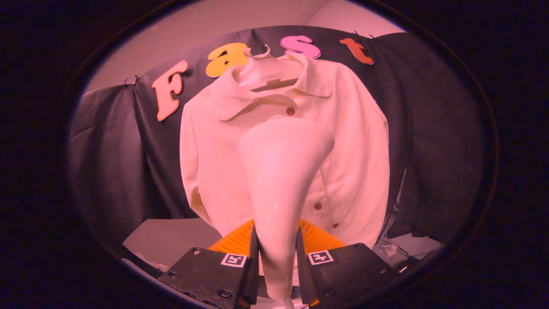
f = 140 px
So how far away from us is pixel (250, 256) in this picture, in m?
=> It's 0.069 metres away.
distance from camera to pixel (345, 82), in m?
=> 0.224 metres from the camera.
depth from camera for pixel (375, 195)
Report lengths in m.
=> Looks like 0.236 metres.
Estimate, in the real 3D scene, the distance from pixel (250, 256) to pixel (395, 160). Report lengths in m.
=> roughly 0.808 metres
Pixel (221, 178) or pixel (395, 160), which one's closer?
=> Pixel (221, 178) is closest.
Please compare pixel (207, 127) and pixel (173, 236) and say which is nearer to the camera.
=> Should be pixel (207, 127).
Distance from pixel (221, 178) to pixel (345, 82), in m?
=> My estimate is 0.320 metres.
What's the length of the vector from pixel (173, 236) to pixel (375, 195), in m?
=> 0.781 metres or so.
